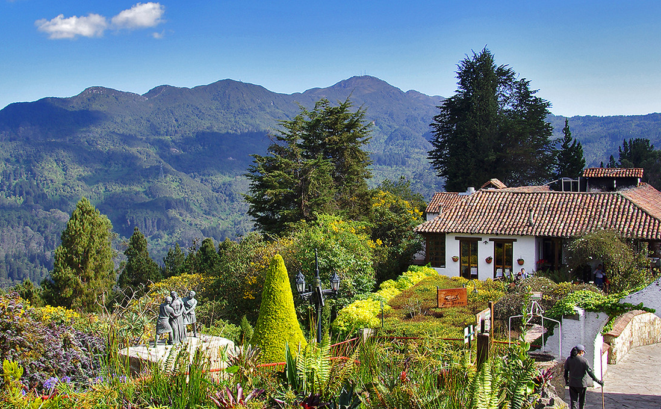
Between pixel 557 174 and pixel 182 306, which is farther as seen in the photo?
pixel 557 174

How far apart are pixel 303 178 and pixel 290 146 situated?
2303 millimetres

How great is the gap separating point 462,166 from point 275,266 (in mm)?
31808

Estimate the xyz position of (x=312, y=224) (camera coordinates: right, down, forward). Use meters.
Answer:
(-0.81, 0.88, 24.89)

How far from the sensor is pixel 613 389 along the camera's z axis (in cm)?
1430

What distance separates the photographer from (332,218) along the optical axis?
22.7 metres

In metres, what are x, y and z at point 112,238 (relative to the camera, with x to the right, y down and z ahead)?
(-12.77, 2.00, 33.00)

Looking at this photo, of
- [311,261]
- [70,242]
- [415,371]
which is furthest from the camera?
[70,242]

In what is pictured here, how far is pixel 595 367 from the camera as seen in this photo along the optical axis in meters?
15.0

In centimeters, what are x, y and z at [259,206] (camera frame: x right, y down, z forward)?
(-376, 9, 3025)

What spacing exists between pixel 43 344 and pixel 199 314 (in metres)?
13.3

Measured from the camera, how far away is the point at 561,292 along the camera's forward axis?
17.3 metres

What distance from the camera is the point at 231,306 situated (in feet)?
73.2

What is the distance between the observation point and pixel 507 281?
21.0 metres

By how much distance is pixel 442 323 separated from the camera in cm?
1381

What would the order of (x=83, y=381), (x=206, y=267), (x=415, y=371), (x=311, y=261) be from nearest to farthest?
(x=415, y=371)
(x=83, y=381)
(x=311, y=261)
(x=206, y=267)

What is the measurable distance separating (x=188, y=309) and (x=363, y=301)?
23.9 ft

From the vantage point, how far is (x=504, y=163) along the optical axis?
1561 inches

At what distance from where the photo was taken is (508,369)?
5.78m

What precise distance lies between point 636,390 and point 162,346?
37.6 feet

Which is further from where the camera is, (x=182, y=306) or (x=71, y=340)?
(x=182, y=306)

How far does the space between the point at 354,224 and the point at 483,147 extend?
59.7ft

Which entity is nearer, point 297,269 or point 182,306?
point 182,306
